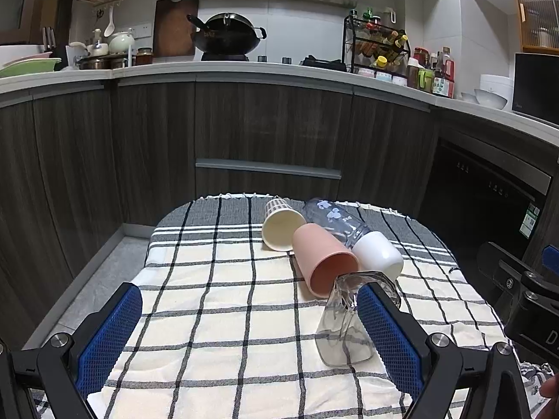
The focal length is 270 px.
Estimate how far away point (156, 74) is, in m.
0.894
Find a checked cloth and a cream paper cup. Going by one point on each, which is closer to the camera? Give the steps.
Checked cloth: pixel (231, 348), depth: about 26.0 cm
Cream paper cup: pixel (282, 225), depth: about 42.4 cm
Depths: 26.0 < 42.4
Closer to the camera: checked cloth
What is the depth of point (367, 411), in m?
0.182
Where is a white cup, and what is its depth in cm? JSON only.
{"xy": [379, 255], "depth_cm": 33.9}
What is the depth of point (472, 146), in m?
0.642
